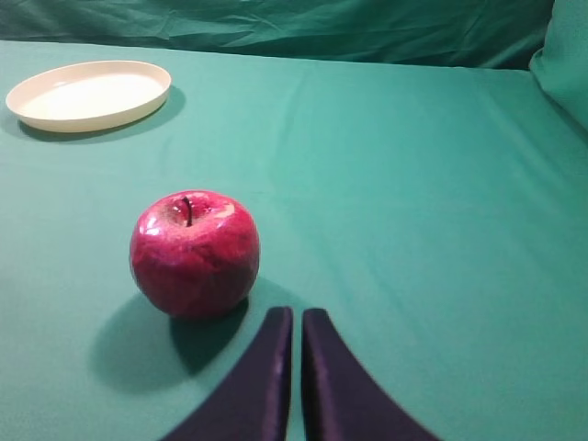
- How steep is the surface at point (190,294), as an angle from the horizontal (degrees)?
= 86
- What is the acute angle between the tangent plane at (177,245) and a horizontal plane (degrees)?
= 26
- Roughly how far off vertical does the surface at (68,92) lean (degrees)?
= 87
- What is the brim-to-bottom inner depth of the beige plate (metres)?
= 0.02
